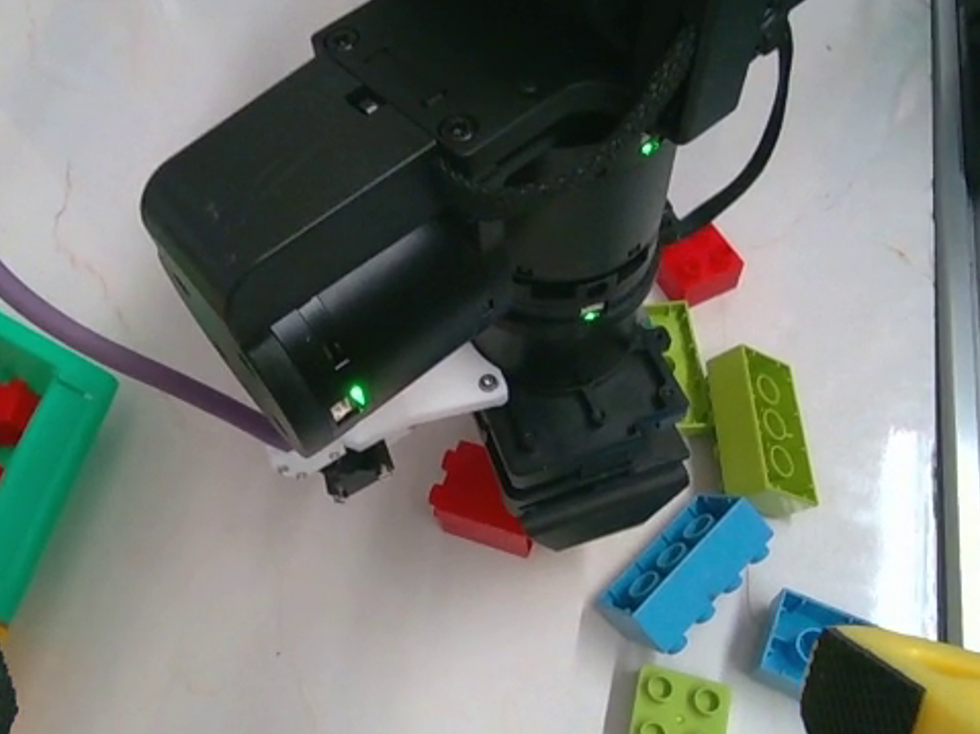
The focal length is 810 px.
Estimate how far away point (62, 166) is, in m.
0.51
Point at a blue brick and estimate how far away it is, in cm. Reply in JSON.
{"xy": [702, 553], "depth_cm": 29.4}
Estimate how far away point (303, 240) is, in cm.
14.2
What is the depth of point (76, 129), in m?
0.53
